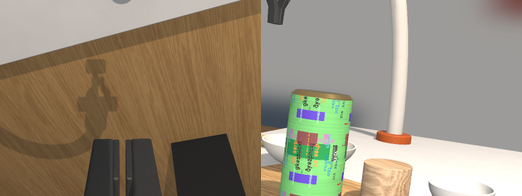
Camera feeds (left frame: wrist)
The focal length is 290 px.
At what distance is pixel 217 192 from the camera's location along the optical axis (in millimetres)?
1236

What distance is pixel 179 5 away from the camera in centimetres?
30.4

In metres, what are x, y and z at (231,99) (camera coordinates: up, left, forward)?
(-0.007, -0.436, 1.275)

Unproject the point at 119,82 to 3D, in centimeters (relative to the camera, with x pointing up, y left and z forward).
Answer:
(6.5, 4.5, 120.8)

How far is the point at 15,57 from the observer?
35.0 cm

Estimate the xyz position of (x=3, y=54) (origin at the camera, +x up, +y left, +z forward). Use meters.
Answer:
(0.053, 0.154, 0.346)

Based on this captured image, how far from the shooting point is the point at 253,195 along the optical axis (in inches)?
72.28

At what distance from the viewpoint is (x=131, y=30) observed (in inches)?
40.94

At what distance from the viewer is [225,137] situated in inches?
55.48

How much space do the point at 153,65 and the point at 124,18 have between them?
2.752ft

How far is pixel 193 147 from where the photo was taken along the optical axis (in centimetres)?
142.1

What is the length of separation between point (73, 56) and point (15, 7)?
822mm

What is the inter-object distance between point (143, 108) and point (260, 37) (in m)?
0.550

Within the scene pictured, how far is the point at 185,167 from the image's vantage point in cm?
135.9

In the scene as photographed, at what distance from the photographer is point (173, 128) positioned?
1.408 m
